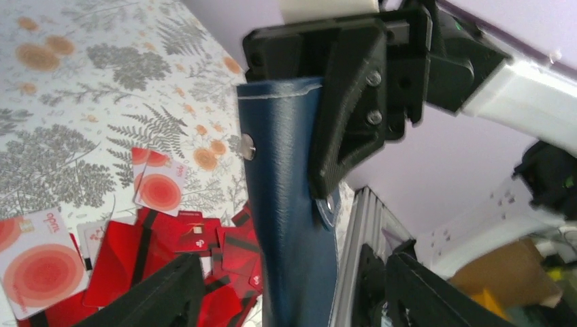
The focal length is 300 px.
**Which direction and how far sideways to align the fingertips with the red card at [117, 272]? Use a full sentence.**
Compared with the fingertips, the red card at [117, 272] sits off to the side by 0.178 m left.

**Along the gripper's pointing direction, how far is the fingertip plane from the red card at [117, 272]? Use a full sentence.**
Depth-wise, along the approach, the red card at [117, 272] lies in front of the fingers by 0.147 m.

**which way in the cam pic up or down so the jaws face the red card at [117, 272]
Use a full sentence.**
Judging by the wrist camera, the tool tip reaches alignment with the red card at [117, 272] by moving down.

